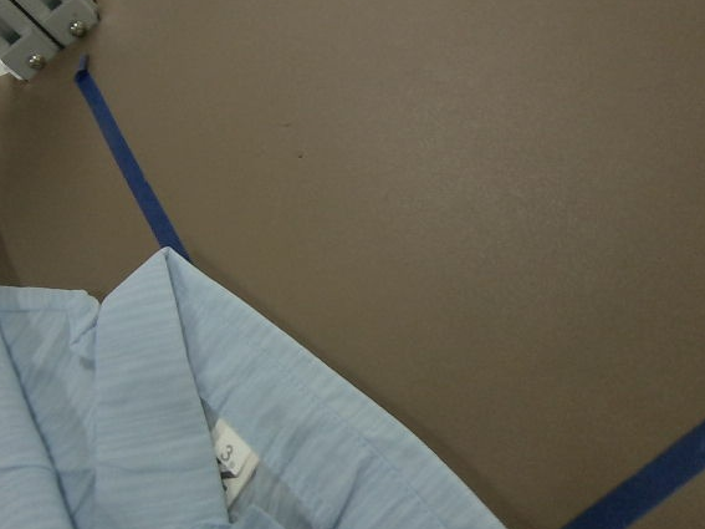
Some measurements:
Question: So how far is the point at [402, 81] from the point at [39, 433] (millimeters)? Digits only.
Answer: 229

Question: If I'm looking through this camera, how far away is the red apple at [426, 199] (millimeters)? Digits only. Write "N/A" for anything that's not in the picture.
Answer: N/A

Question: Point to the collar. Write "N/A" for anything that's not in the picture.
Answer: [127, 342]

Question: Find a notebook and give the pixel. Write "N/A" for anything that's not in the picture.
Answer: N/A

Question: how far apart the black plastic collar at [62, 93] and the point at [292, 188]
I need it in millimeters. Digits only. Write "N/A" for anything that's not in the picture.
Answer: N/A

